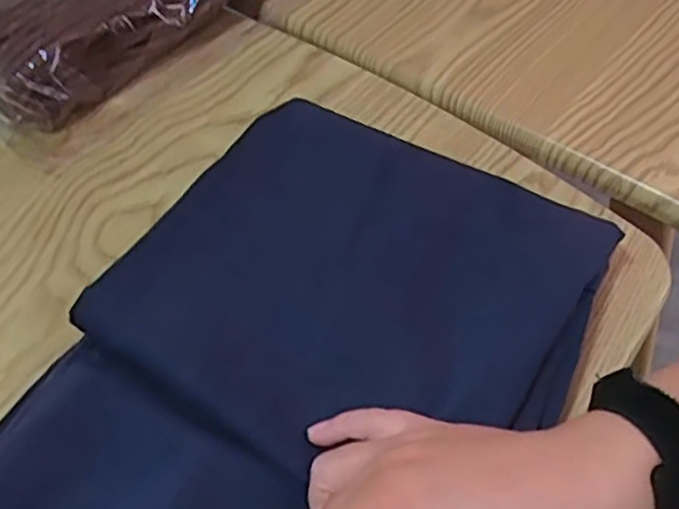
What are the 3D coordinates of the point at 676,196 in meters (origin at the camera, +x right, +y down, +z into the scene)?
(0.204, -0.035, 0.404)

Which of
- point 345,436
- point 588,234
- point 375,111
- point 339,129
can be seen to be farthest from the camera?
point 375,111

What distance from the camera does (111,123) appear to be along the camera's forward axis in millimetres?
506

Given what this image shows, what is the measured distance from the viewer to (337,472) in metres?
0.31

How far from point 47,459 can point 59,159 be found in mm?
213

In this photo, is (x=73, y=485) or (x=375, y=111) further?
(x=375, y=111)

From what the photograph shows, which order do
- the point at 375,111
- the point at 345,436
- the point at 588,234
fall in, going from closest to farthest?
the point at 345,436
the point at 588,234
the point at 375,111

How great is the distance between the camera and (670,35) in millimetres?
486

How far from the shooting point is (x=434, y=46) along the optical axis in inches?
20.17

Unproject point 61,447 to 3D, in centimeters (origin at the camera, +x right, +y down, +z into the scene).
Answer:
(-12.0, 8.6, 34.6)

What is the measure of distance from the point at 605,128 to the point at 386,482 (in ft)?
0.93

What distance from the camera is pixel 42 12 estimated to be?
1.622 ft

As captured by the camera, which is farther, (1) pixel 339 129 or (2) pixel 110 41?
(2) pixel 110 41

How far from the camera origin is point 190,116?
0.50m

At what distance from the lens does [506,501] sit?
25.7cm

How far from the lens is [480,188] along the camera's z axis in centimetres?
41.0

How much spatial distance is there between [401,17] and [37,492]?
0.39 metres

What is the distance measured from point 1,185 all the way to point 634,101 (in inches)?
16.01

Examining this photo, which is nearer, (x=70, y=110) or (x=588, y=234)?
(x=588, y=234)

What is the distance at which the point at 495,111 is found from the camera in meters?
0.47

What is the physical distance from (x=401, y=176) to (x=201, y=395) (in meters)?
0.16

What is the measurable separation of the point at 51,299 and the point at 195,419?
130 millimetres

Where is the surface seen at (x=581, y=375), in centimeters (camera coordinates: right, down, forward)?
(12.5, 6.2, 35.4)
